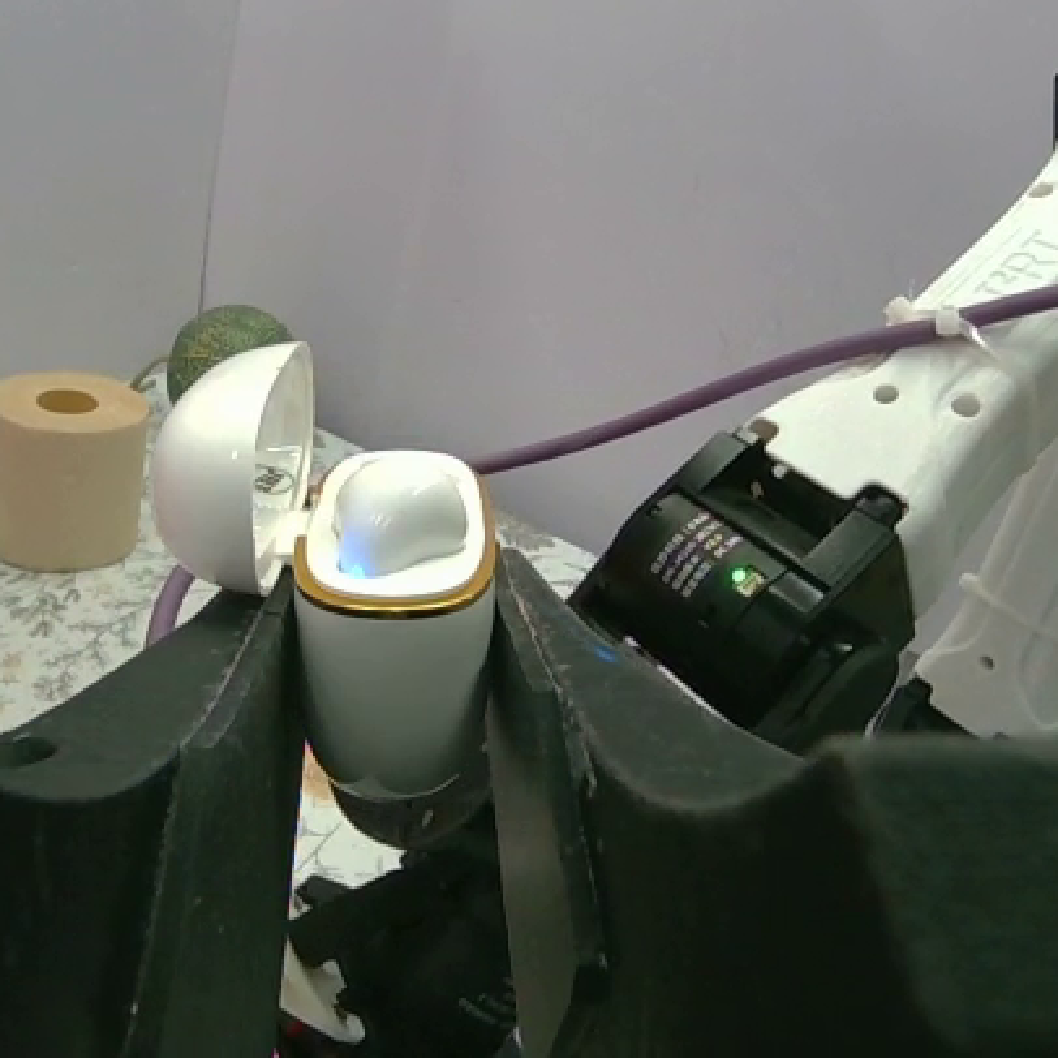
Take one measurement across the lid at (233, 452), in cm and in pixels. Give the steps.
Real size: about 2.6 cm
Opposite edges: (233, 355), (233, 590)
Apparent size = 590 - 355 = 235 px
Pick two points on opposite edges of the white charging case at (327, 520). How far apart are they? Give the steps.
Real size: about 5.1 cm
Opposite edges: (216, 365), (481, 736)
Apparent size = sqrt((481 - 216)^2 + (736 - 365)^2) = 456 px
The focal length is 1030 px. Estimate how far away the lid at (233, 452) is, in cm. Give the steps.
Distance from the camera = focal length * real size / apparent size = 1030 * 2.6 / 235 = 11.4 cm
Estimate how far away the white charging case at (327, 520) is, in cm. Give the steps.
Distance from the camera = focal length * real size / apparent size = 1030 * 5.1 / 456 = 11.5 cm
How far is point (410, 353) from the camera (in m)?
0.97
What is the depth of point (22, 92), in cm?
82.7
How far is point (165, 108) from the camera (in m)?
0.96
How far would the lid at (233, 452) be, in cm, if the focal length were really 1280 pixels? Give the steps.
Distance from the camera = focal length * real size / apparent size = 1280 * 2.6 / 235 = 14.2 cm
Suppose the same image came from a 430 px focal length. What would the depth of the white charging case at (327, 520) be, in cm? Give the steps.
Distance from the camera = focal length * real size / apparent size = 430 * 5.1 / 456 = 4.8 cm
